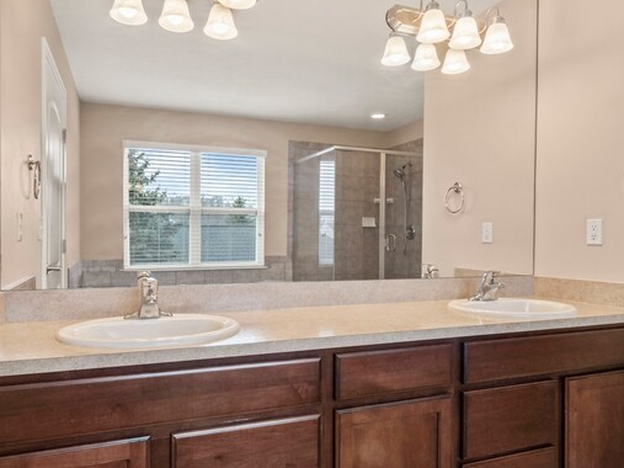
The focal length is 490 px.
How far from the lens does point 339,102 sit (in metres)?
2.16

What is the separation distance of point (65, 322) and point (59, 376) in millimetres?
557

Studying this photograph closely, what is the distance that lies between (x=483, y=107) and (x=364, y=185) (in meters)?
0.87

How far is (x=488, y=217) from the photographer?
8.31ft

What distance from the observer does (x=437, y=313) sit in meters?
1.93

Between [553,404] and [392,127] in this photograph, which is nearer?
[553,404]

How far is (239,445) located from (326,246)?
0.94 metres

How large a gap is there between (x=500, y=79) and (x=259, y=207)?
1502 mm

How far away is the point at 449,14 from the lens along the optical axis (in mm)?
2351

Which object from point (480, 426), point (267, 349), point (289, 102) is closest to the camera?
point (267, 349)

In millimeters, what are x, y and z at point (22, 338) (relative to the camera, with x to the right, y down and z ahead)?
(-846, 305, 1424)

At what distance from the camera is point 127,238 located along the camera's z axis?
1.83 meters

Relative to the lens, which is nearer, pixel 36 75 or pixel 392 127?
pixel 36 75

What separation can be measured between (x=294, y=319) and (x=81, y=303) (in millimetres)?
769

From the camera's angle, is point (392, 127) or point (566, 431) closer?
point (566, 431)

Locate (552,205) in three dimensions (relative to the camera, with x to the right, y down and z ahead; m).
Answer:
(1.21, -0.14, 2.45)

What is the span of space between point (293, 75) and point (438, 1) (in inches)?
32.5

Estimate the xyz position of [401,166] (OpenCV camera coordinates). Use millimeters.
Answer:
(412, -306, 2243)

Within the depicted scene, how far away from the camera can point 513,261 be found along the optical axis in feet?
8.33

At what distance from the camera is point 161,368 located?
129 centimetres

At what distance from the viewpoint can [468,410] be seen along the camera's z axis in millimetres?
1655

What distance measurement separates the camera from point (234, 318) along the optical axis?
1788 mm

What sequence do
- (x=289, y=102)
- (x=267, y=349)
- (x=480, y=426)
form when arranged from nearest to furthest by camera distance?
(x=267, y=349) < (x=480, y=426) < (x=289, y=102)
